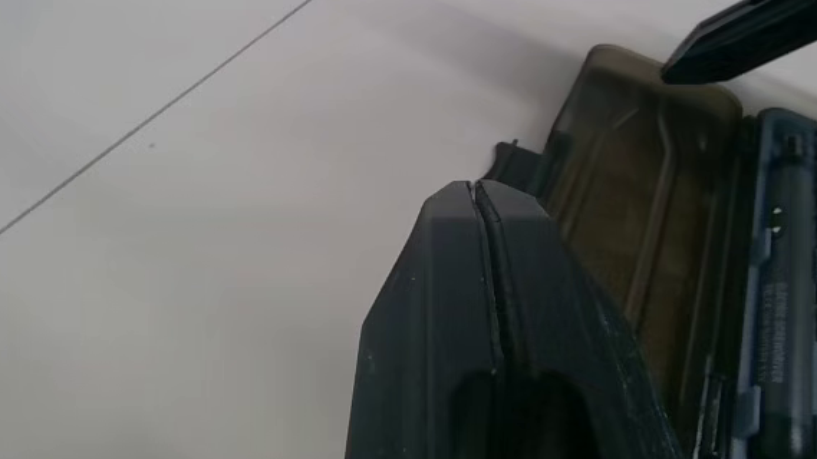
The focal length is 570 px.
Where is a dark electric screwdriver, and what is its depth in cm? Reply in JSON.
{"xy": [783, 443], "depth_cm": 16.3}
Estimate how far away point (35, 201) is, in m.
0.216
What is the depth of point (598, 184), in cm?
24.0
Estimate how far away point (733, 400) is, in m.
0.178
